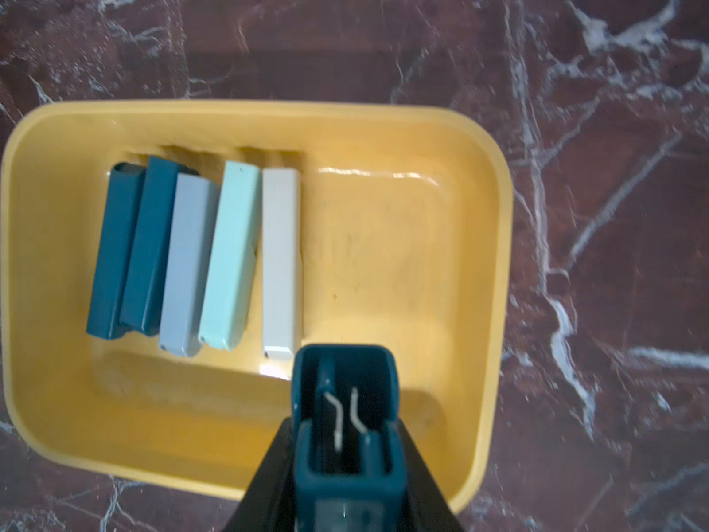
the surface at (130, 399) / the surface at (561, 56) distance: 18.2 inches
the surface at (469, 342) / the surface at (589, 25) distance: 9.6 inches
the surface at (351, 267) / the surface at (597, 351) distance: 8.3 inches
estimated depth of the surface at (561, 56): 9.4 inches
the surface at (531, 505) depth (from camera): 10.5 inches
